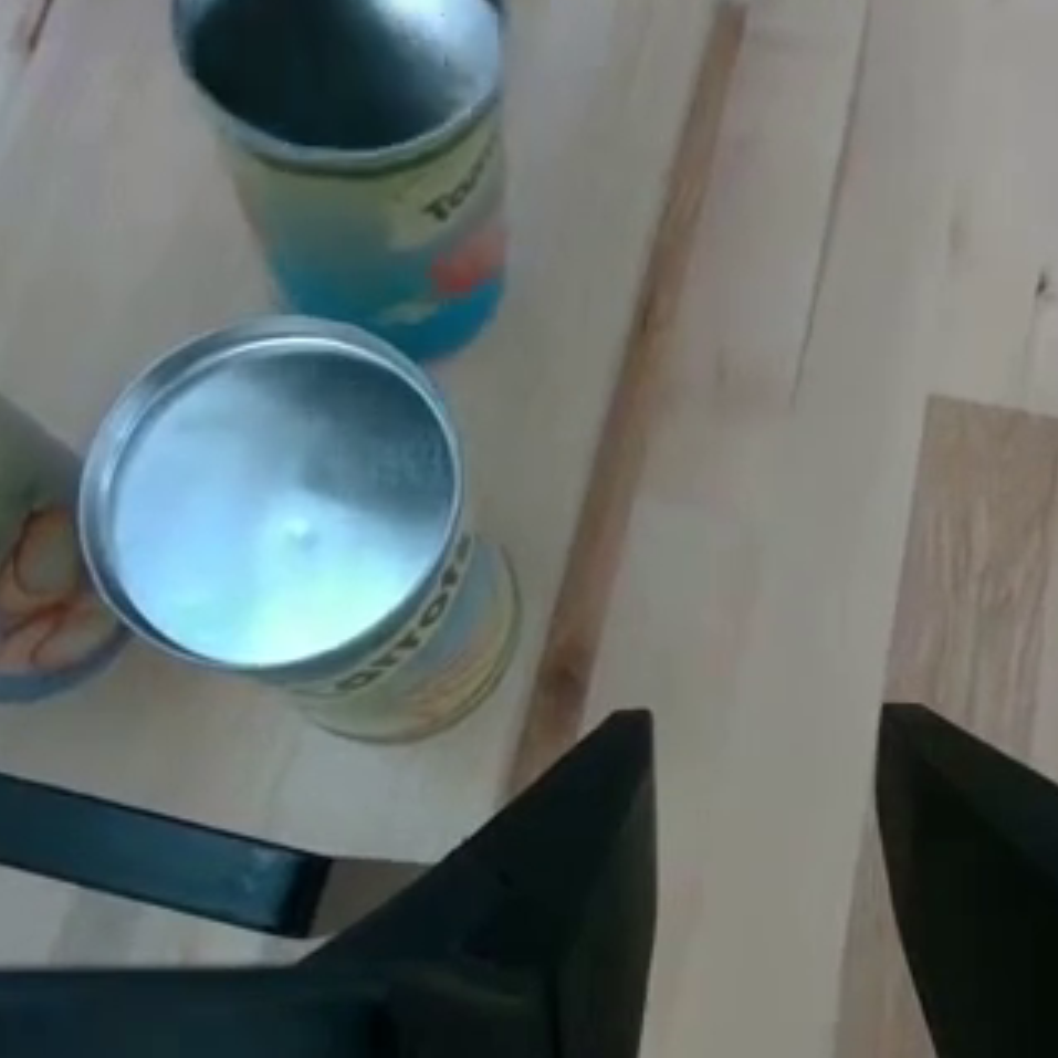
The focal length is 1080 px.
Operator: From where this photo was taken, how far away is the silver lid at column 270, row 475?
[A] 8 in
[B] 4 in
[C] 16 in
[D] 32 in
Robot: A
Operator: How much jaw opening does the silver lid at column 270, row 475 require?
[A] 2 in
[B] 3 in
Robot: B
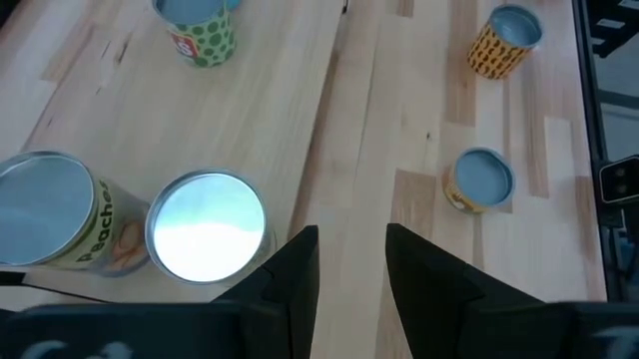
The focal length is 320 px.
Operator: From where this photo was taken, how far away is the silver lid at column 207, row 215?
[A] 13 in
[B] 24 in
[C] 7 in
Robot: C
